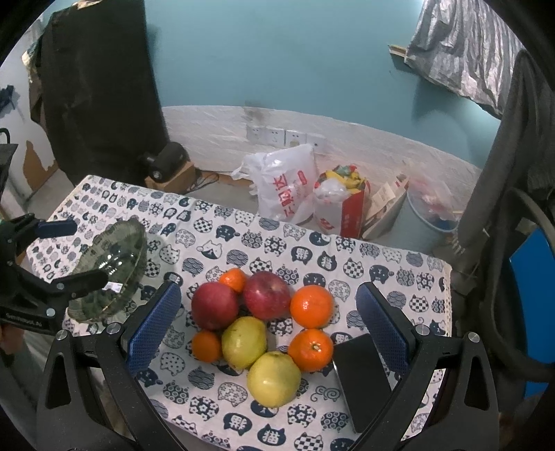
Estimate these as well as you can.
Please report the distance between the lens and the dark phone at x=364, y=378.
Around 23.2 cm
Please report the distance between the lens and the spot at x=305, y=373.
Around 25.8 cm
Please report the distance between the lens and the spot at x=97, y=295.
Around 31.9 cm
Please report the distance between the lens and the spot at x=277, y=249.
Around 38.6 cm
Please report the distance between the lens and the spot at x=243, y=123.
Around 83.0 cm
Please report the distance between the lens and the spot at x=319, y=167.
Around 85.1 cm
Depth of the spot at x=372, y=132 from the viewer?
Around 65.2 cm
